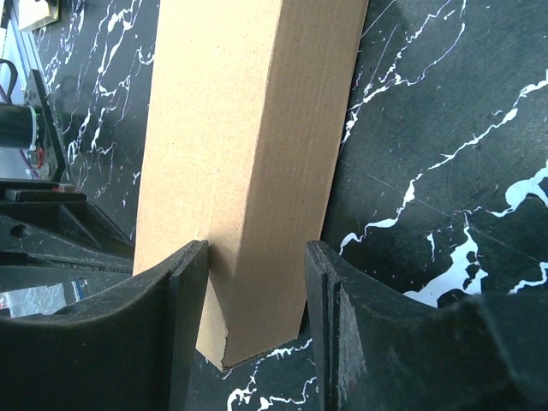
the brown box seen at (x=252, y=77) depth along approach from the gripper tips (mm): 38
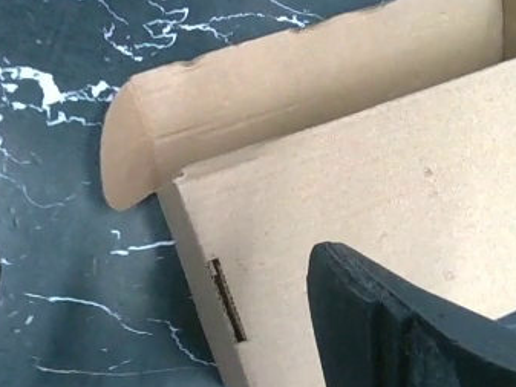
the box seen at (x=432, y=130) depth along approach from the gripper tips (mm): 74
